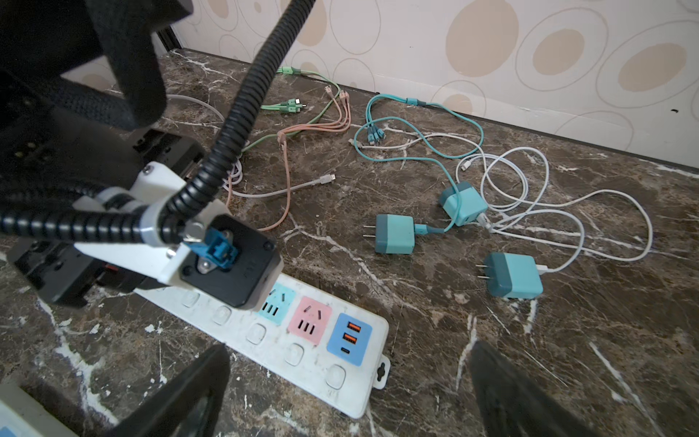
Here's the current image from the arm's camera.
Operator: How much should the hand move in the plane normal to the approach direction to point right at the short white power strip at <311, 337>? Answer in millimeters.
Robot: left 33 millimeters, then down 112 millimeters
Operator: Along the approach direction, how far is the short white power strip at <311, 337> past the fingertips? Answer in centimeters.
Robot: 9.6 centimeters
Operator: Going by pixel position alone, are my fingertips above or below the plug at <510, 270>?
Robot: below
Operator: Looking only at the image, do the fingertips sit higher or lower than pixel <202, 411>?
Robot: higher
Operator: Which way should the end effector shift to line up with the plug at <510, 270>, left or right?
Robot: right
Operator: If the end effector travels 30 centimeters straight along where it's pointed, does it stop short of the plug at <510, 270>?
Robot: no
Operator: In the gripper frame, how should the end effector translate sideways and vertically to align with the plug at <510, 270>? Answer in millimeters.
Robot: right 174 millimeters, then down 78 millimeters
